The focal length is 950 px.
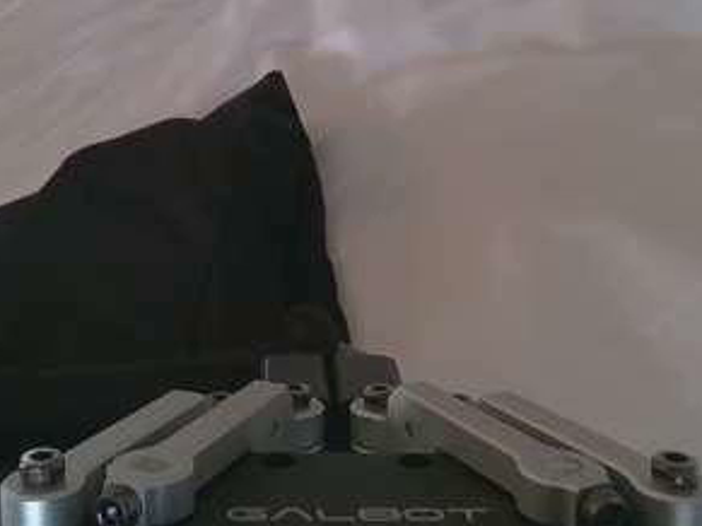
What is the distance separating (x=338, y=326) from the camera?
11.32 inches

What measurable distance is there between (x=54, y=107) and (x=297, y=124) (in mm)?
216

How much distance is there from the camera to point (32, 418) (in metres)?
0.275

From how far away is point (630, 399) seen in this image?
9.04 inches

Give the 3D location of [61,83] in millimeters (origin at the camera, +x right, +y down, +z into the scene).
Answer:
(-172, -106, 542)

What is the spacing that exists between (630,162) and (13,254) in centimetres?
22.7

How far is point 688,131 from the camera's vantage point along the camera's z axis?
0.988 feet

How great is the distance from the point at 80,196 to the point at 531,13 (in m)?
0.199

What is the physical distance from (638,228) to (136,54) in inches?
13.93

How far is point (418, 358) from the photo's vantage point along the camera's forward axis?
0.266 metres

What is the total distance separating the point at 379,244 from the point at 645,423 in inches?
4.51

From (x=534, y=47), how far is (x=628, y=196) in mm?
106

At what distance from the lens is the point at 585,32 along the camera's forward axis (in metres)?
0.366

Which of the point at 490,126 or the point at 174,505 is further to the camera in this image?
the point at 490,126

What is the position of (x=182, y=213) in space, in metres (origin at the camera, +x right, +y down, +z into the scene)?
(-0.061, -0.018, 0.339)

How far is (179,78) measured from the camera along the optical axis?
485mm

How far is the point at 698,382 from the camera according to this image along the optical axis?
0.744 ft

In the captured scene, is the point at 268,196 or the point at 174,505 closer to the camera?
the point at 174,505

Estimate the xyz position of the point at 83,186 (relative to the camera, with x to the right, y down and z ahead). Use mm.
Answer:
(-106, -30, 366)

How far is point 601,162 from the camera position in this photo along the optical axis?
1.001 feet
